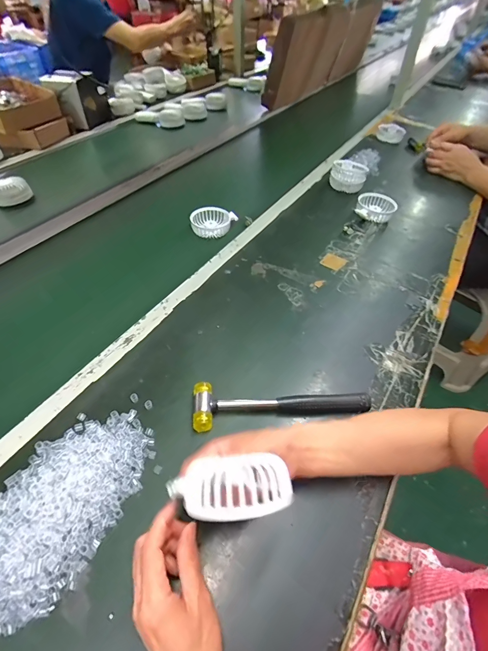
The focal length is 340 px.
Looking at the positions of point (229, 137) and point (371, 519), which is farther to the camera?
point (229, 137)

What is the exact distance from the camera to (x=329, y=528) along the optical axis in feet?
1.24

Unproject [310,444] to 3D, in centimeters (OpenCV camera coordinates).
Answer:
(7.3, 13.1, 37.7)

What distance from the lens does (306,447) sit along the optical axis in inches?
14.72

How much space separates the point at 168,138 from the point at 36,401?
103.0 cm

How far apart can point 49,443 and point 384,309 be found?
0.55 meters

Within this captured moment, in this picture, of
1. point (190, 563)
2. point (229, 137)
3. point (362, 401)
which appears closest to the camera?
point (190, 563)

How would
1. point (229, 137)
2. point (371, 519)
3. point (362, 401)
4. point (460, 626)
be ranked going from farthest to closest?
1. point (229, 137)
2. point (362, 401)
3. point (371, 519)
4. point (460, 626)

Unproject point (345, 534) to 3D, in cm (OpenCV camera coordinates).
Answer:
(11.2, 23.0, 37.6)

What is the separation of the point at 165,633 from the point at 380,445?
0.868 ft

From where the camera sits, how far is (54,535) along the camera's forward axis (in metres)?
0.34

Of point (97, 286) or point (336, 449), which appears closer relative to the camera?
point (336, 449)

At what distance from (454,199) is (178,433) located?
944 mm

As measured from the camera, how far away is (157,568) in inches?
11.02

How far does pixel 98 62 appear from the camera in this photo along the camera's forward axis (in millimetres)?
1503

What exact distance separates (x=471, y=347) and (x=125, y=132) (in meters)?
1.43

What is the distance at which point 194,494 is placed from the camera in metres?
0.28

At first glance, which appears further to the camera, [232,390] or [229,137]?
[229,137]

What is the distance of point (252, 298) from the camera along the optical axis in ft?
1.99

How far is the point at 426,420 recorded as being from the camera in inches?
15.34

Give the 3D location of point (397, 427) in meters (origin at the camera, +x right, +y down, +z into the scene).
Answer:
(0.175, 0.117, 0.390)

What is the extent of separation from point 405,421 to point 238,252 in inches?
17.05

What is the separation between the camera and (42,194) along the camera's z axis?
92.1 cm
